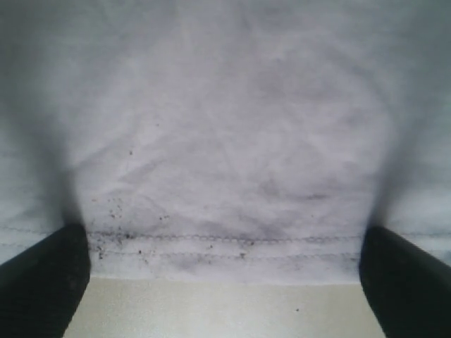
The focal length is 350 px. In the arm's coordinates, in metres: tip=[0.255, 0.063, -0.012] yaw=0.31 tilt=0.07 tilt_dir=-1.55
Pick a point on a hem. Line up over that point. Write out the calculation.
Hem: at (232, 243)
Going straight down, the gripper lands at: (229, 252)
Error right in the picture ~ 0.001 m
Error up in the picture ~ 0.005 m
Picture right, in the arm's axes = (cos(yaw), sin(yaw)) = (cos(0.31), sin(0.31)) = (0.952, 0.305)
Picture up, in the arm's axes = (-sin(yaw), cos(yaw)) = (-0.305, 0.952)
Move = error right * picture right + error up * picture up = 0.001 * (0.952, 0.305) + 0.005 * (-0.305, 0.952) = (-0.001, 0.005) m
Goal = tip + move = (0.255, 0.063) + (-0.001, 0.005) = (0.254, 0.068) m
Distance to move = sqrt((-0.001)**2 + 0.005**2) = 0.005 m
Already lined up (within 0.02 m)? 0.005 < 0.02, so yes
